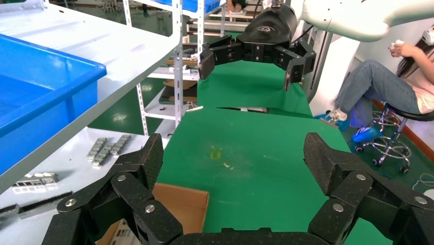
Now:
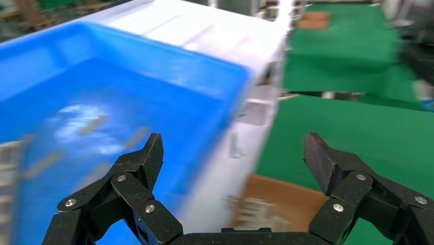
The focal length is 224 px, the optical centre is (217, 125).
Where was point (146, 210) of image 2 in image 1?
on the gripper
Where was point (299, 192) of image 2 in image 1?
[186, 193]
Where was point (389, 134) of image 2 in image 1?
[278, 137]
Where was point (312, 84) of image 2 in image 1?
[227, 100]
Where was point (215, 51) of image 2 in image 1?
[97, 57]
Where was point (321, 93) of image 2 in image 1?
[235, 108]
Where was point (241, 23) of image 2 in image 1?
[134, 35]
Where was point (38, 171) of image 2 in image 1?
out of view
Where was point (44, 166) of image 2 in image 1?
out of view
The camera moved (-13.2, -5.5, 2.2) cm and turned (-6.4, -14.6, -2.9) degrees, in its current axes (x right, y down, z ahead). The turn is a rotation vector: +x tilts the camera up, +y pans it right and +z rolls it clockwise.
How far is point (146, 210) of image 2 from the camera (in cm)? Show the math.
Same point in image 1: it moves with the camera, so can't triangulate
Depth ≈ 8.6 cm
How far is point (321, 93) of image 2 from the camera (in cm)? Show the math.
Same point in image 1: (235, 108)
Lens distortion: small
Without the rotation = (235, 108) rotated by (6.4, 14.6, 2.9) degrees = (297, 83)
Parallax in x = 297 − 321 = -24 px
Pixels from centre = 297 − 217 = 80 px
Depth = (focal length × move right − pixels from centre × move ahead) ÷ parallax = (224 × (-13.2) − 80 × 2.2) ÷ (-24) = (-2956.8 − 176) ÷ (-24) = -3132.8 ÷ (-24) = 130.5 cm
